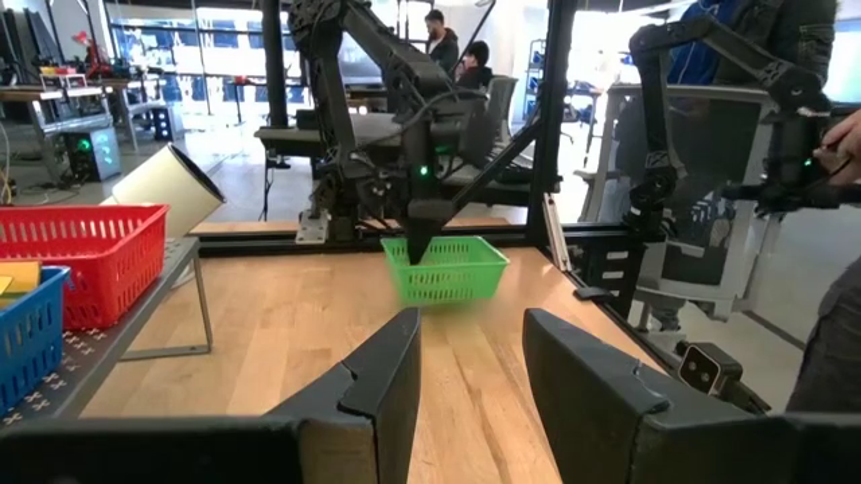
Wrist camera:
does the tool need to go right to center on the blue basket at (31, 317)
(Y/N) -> N
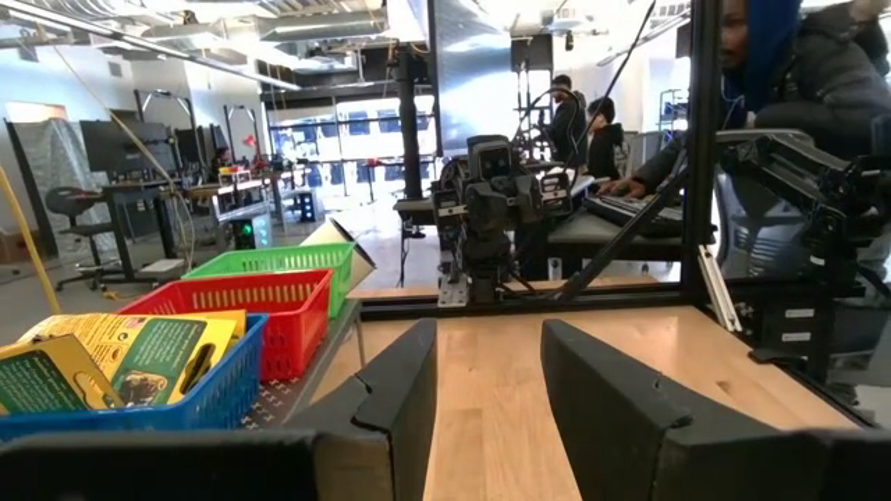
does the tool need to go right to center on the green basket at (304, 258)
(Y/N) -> N
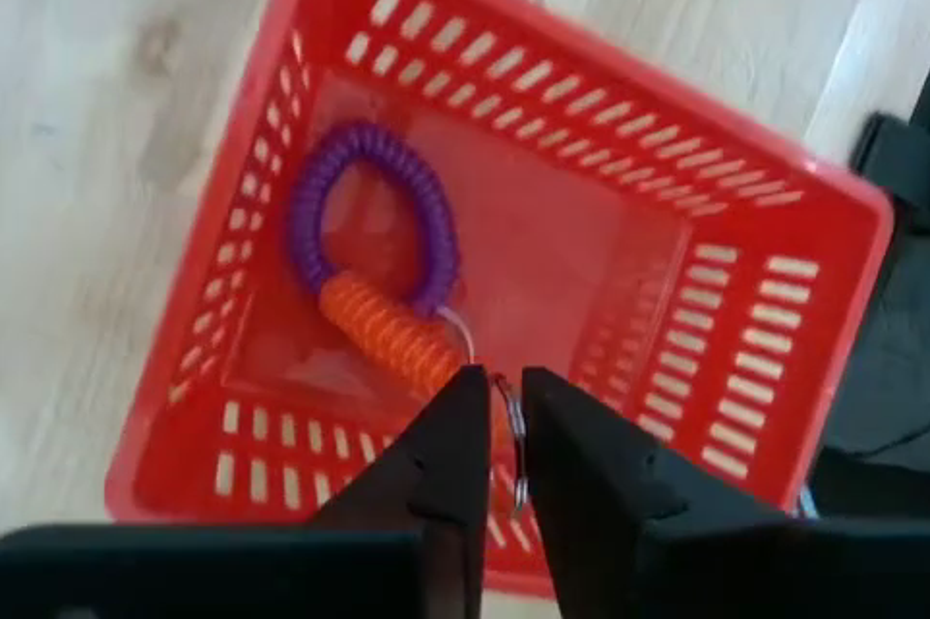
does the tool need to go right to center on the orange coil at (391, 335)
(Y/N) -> N
